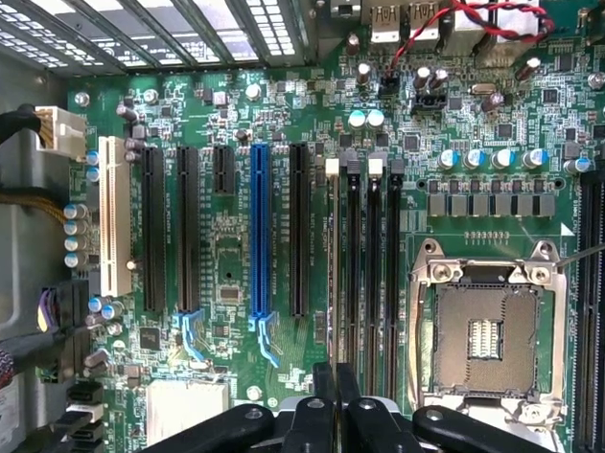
Query: Depth of the green motherboard seen at [227, 248] from the viewer? Use centimetres.
Result: 20.9
Query: which of the spot at [217, 28] and the spot at [290, 119] does the camera see from farther away
Result: spot at [290, 119]
Query: How far is the spot at [68, 328] from where the picture was taken? Use centimetres.
Result: 20.1
Query: Estimate depth: the open processor socket seen at [484, 333]. Use centimetres.
Result: 19.1
